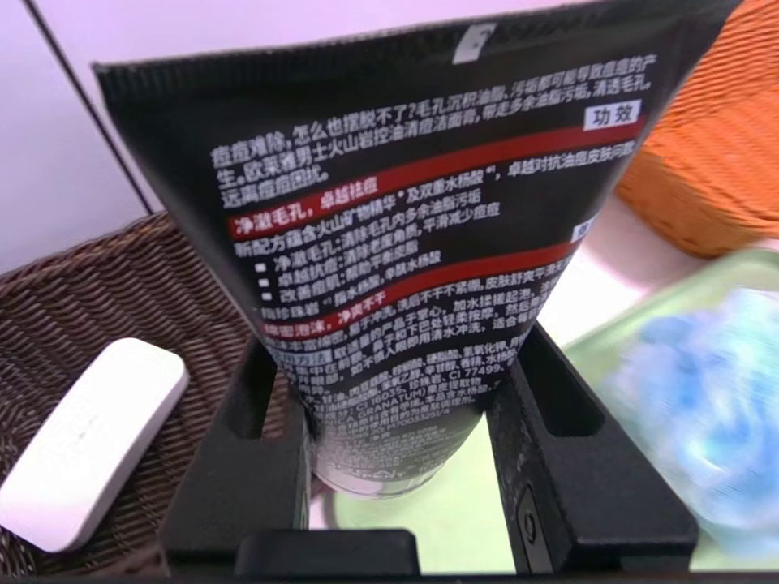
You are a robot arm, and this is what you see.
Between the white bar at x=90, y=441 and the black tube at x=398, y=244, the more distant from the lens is the white bar.
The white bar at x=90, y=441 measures 6 cm across.
